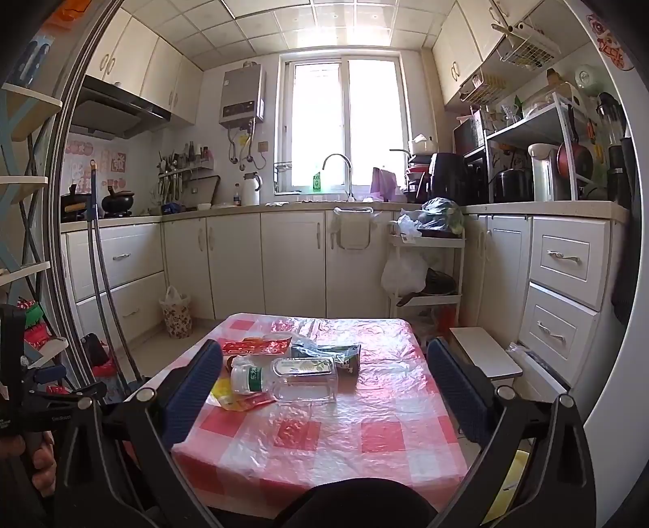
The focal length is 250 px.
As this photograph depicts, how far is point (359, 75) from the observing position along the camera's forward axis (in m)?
1.683

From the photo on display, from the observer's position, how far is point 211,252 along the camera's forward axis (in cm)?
142.6

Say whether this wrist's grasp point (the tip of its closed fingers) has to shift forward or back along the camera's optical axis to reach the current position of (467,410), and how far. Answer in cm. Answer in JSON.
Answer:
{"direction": "back", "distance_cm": 6.2}

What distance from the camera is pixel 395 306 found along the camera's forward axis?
1130mm

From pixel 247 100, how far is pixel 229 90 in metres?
0.225

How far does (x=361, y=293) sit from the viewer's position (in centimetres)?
137.3

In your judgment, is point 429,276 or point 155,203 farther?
point 155,203

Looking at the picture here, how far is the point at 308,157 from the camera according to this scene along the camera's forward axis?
6.125 ft

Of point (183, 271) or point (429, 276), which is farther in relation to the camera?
point (183, 271)

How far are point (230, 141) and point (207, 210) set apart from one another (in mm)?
797

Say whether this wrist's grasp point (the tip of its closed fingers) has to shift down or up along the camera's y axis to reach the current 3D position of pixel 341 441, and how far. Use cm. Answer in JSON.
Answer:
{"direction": "down", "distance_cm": 17.7}

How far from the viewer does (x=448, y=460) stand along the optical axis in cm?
20.4

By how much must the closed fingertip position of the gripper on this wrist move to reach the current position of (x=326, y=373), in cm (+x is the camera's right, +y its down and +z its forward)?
(0.3, 10.8, 21.0)

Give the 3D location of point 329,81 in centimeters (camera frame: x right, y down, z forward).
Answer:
(5.1, -169.9, 172.7)

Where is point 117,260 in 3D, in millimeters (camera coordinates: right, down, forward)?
(-1135, -72, 1025)

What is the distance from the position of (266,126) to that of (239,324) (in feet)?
5.751

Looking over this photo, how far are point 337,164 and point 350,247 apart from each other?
930mm

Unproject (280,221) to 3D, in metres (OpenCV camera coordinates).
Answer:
(-0.242, -0.290, 1.356)

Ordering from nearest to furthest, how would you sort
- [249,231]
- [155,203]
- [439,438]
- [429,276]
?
[439,438]
[429,276]
[249,231]
[155,203]

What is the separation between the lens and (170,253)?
57.01 inches

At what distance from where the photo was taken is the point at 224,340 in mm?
537

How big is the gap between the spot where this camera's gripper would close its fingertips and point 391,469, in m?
0.215

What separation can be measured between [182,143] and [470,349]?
2.512m

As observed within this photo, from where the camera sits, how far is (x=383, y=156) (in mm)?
1785

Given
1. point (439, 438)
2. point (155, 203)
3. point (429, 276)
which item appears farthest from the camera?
point (155, 203)

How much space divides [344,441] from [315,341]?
292 millimetres

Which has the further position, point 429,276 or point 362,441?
point 429,276
